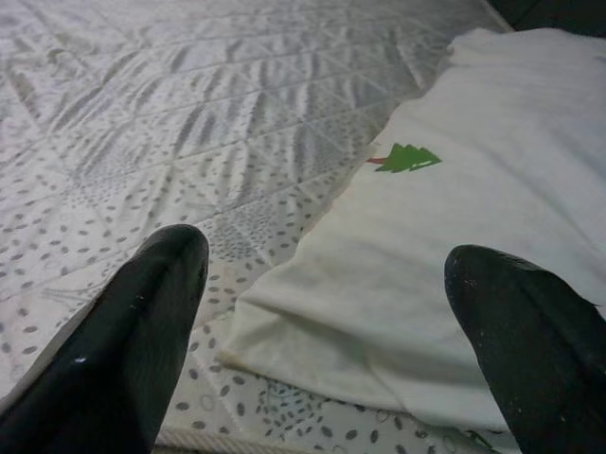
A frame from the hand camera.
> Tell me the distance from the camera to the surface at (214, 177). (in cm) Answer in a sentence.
It's 42.0 cm away.
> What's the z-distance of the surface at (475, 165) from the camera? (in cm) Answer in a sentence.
I'd estimate 26.6 cm.
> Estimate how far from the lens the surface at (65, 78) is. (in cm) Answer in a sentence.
It's roughly 51.5 cm from the lens.
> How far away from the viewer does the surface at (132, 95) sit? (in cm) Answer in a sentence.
It's roughly 50.9 cm from the lens.
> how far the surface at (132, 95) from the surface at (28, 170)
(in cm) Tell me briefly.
approx 17.8 cm
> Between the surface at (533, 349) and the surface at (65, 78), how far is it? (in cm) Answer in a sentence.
It's about 61.6 cm.
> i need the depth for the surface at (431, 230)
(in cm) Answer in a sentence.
That's 24.5 cm.
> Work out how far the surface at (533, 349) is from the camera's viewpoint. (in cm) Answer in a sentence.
The camera is 6.8 cm from the surface at (533, 349).
